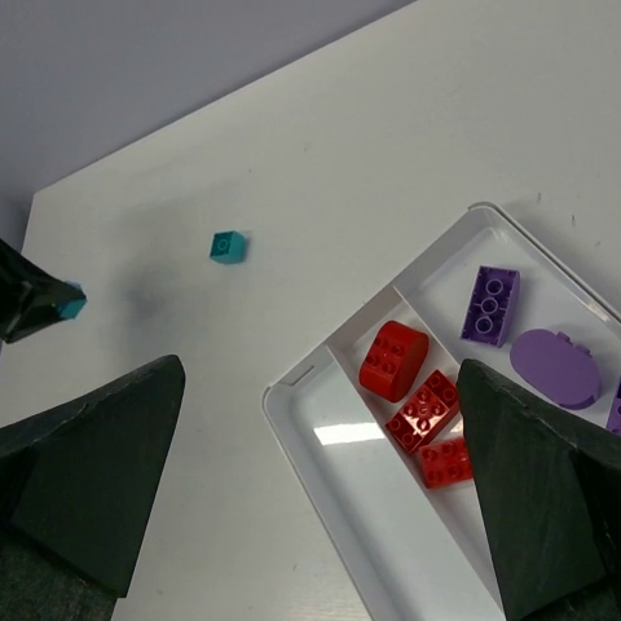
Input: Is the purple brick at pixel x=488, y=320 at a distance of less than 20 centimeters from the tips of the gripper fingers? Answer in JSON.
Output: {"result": false}
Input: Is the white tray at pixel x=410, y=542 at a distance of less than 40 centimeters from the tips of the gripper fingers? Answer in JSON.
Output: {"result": true}
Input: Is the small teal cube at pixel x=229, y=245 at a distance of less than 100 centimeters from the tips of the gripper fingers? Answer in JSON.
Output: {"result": true}
